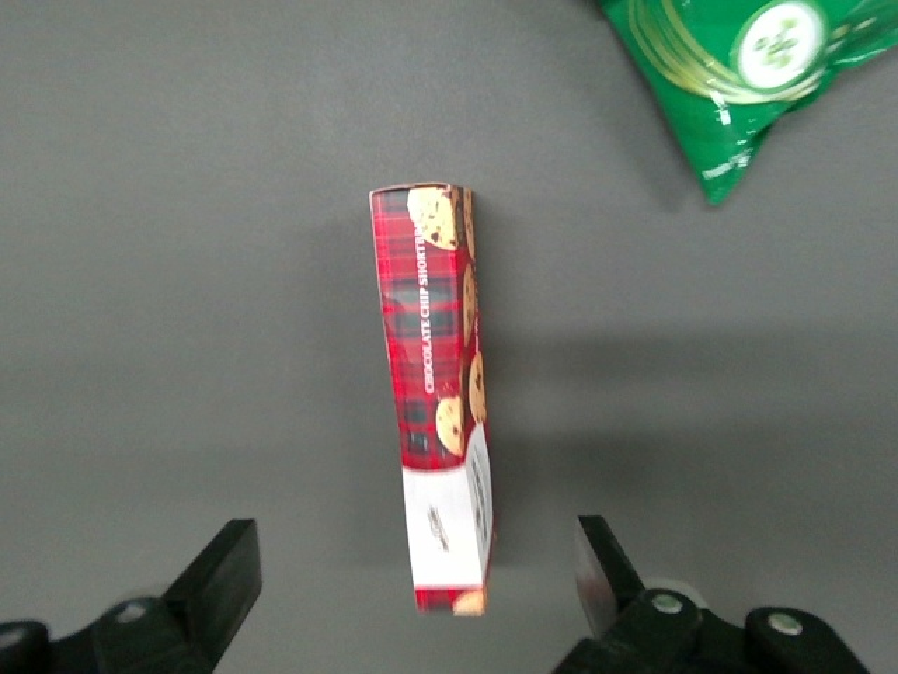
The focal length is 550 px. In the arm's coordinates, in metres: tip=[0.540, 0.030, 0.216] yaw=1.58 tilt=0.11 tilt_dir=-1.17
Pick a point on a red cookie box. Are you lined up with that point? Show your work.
Red cookie box: pixel (438, 409)
Going straight down, the gripper lands at: (450, 399)
Gap right in the image ≈ -0.006 m
Gap up in the image ≈ -0.005 m
Image right, in the arm's axes = (cos(yaw), sin(yaw)) = (cos(1.58), sin(1.58)) = (-0.009, 1.000)
Image up, in the arm's axes = (-sin(yaw), cos(yaw)) = (-1.000, -0.009)
Move = gap right × image right + gap up × image up = -0.006 × (-0.009, 1.000) + (-0.005) × (-1.000, -0.009) = (0.005, -0.006) m
Target = tip + move = (0.540, 0.030) + (0.005, -0.006) = (0.545, 0.024) m
Distance to move = √(0.005² + (-0.006)²) = 0.008 m
Lined up (within 0.02 m)? 0.008 < 0.02, so yes
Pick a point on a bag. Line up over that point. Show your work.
Bag: pixel (730, 63)
Going straight down, the gripper lands at: (450, 399)
Gap right in the image ≈ 0.136 m
Gap up in the image ≈ 0.164 m
Image right, in the arm's axes = (cos(yaw), sin(yaw)) = (cos(1.58), sin(1.58)) = (-0.009, 1.000)
Image up, in the arm's axes = (-sin(yaw), cos(yaw)) = (-1.000, -0.009)
Move = gap right × image right + gap up × image up = 0.136 × (-0.009, 1.000) + 0.164 × (-1.000, -0.009) = (-0.165, 0.135) m
Target = tip + move = (0.540, 0.030) + (-0.165, 0.135) = (0.375, 0.165) m
Distance to move = √((-0.165)² + 0.135²) = 0.213 m
Lined up already (within 0.02 m)? 0.213 ≥ 0.02, so no
